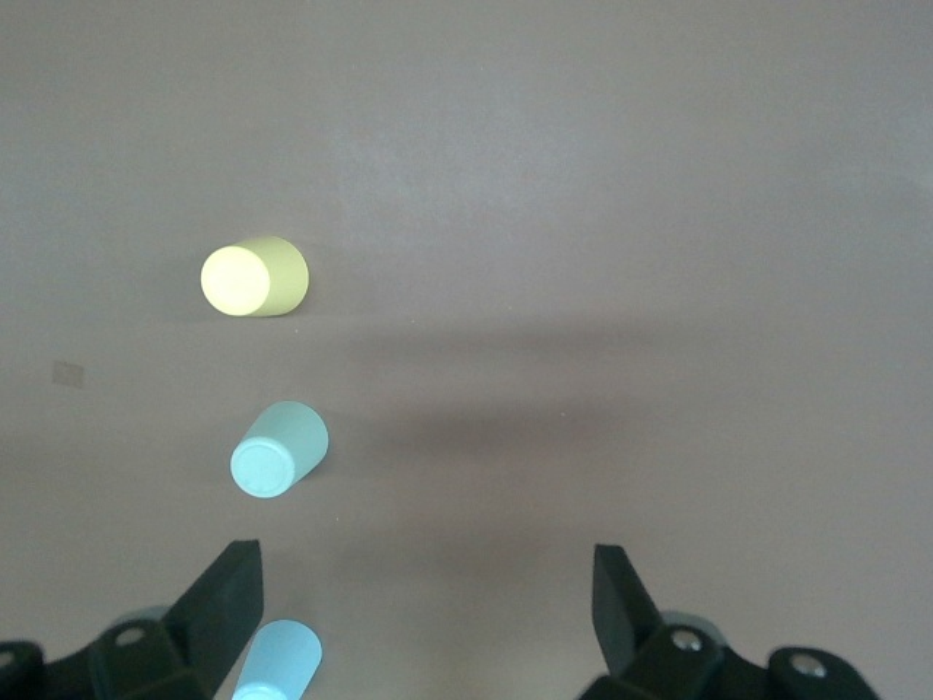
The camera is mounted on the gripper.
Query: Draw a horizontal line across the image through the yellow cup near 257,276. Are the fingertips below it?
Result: Yes.
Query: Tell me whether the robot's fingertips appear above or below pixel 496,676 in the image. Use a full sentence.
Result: In the image, the robot's fingertips are above pixel 496,676.
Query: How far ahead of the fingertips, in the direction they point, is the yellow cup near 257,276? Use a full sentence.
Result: The gripper's remaining advance to be level with the yellow cup near 257,276 is 308 millimetres.
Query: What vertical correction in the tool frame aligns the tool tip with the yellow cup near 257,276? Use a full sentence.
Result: The TCP, moving up or down in gripper coordinates to center on the yellow cup near 257,276, needs to go 87 millimetres up.
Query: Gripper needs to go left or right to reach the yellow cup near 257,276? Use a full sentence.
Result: Compared with the jaws, the yellow cup near 257,276 is off to the left.
